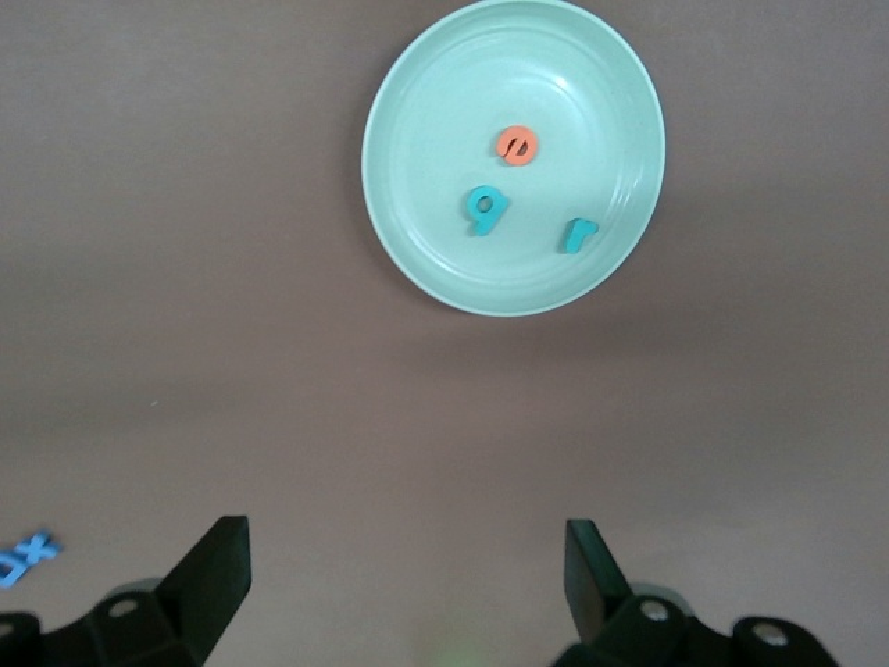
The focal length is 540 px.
The lateral shift required before the jaws line up with the round medium-blue shallow plate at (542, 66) is 73 mm to the right.
For the fingertips to be even with the round medium-blue shallow plate, the arm must advance 203 mm.
